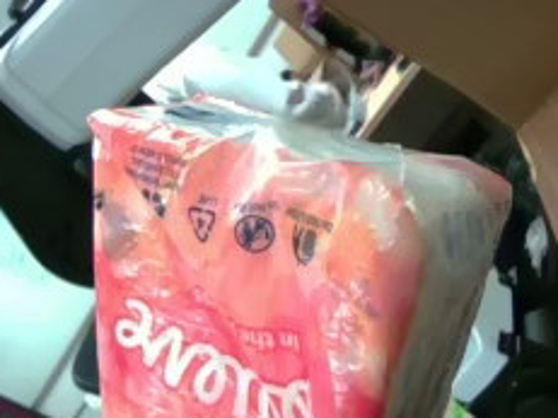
**depth check: the spot at pixel <83, 59> beyond the spot at pixel <419, 3>?**
No

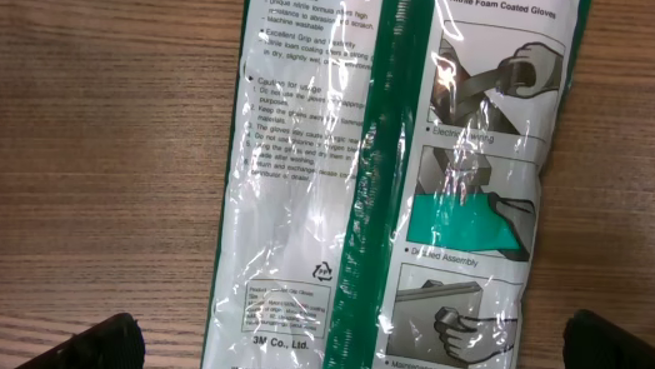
**depth check: the spot at pixel <114, 329> beyond the spot at pixel <224, 129>?**
No

